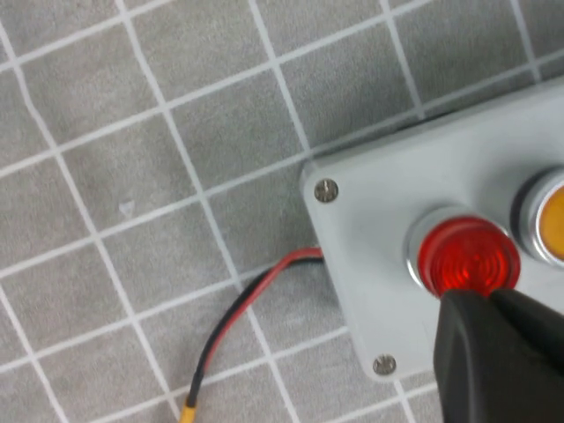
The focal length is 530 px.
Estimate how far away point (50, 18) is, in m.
0.21
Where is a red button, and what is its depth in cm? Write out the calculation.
Pixel: (468, 259)
Edges: (407, 253), (516, 249)
Size in the image = √((516 - 407)² + (253 - 249)²) = 109 px
Physical size ≈ 2.9 cm
Depth = focal length × physical size / size in the image = 530 × 2.9 / 109 = 14.1 cm
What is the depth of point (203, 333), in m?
0.23
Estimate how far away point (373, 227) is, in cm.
15.3
